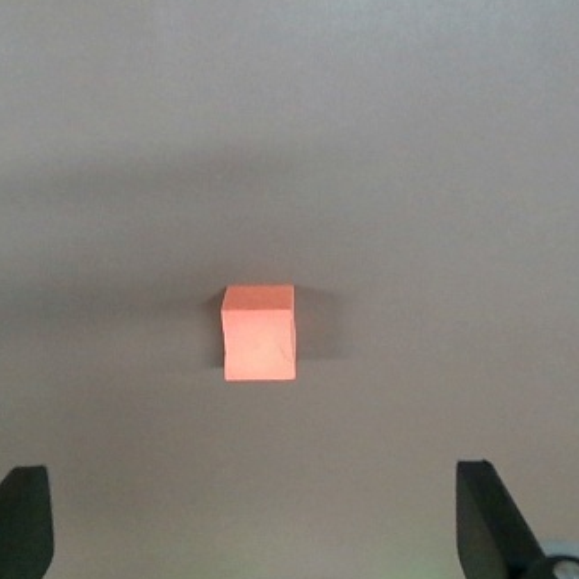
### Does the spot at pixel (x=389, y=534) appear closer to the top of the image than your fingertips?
no

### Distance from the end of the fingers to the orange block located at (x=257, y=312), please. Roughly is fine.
~0.41m

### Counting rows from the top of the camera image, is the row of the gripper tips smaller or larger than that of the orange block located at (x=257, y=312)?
larger

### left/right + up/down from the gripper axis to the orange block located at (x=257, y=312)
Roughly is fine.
0.02m left, then 0.06m down

